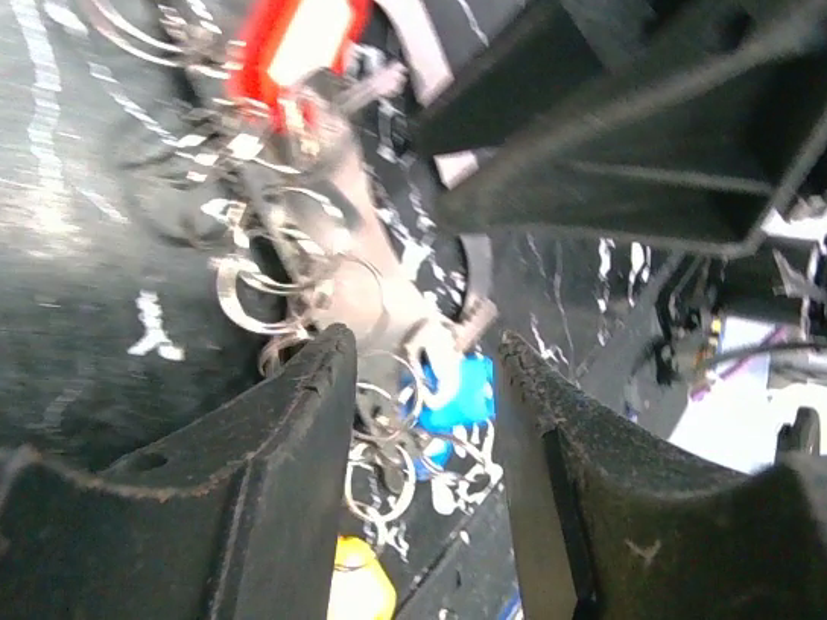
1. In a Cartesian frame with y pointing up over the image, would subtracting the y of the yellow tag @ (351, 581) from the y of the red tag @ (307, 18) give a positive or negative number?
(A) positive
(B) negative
(A)
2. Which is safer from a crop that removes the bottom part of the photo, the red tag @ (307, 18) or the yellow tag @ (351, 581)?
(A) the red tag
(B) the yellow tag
(A)
